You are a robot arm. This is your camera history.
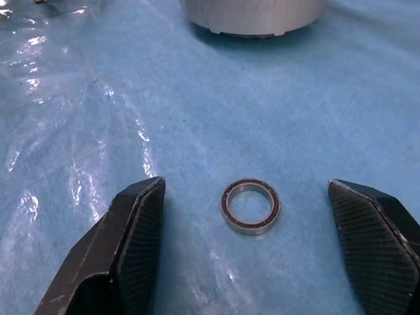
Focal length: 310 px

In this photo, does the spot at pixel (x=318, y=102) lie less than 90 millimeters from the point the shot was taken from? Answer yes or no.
no
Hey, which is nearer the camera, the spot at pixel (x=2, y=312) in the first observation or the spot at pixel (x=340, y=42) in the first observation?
the spot at pixel (x=2, y=312) in the first observation
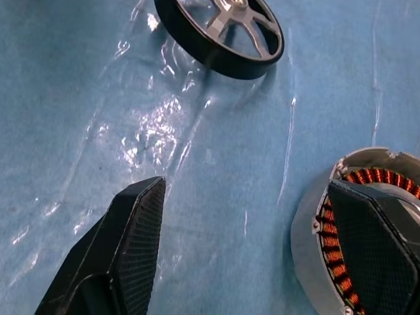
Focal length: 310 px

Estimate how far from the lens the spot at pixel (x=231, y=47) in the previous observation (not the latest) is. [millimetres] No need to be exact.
171 millimeters
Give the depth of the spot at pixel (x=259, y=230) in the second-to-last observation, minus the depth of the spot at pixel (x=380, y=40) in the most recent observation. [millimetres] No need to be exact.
-170 millimeters
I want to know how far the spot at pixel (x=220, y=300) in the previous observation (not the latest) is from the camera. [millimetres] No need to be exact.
87 millimeters
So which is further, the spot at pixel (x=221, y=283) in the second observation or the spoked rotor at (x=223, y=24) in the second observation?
the spoked rotor at (x=223, y=24) in the second observation
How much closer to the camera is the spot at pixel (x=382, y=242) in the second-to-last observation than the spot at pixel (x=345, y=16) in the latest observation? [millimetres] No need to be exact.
195 millimeters
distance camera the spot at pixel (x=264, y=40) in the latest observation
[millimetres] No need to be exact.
207 millimeters
